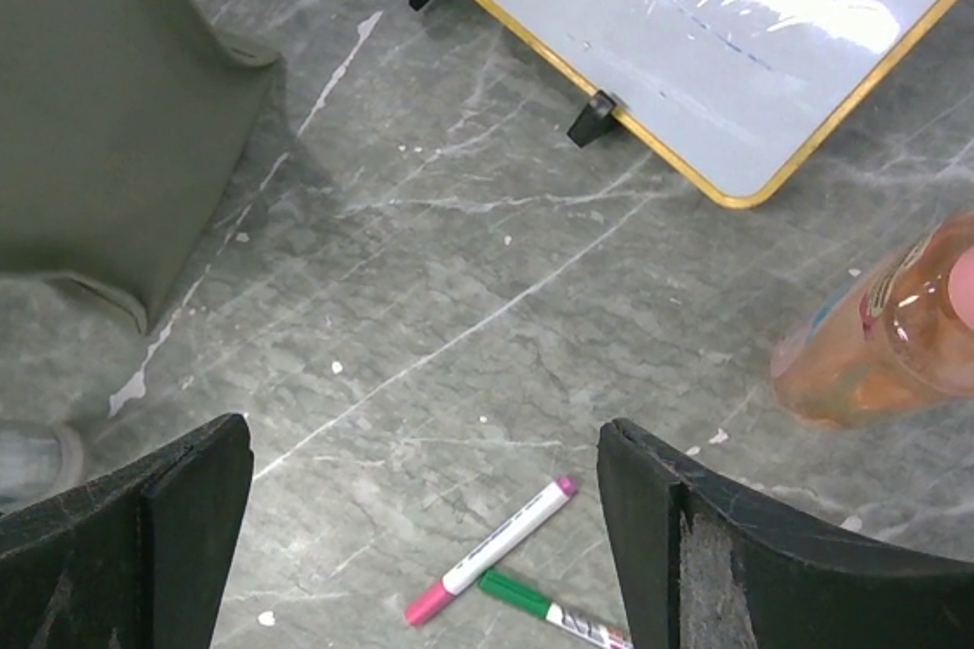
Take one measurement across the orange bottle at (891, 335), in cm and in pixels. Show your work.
Real size ≈ 5.1 cm
Edges: (875, 268), (910, 410)
Size in the image = √((910 − 875)² + (410 − 268)²) = 146 px
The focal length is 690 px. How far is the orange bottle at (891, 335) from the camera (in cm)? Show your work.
Distance from the camera = focal length × real size ÷ size in the image = 690 × 5.1 ÷ 146 = 24.1 cm
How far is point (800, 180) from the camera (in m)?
0.380
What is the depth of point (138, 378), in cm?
46.1
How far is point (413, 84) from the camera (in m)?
0.442
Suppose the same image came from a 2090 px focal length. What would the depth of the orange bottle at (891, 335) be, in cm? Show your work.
Distance from the camera = focal length × real size ÷ size in the image = 2090 × 5.1 ÷ 146 = 73.0 cm
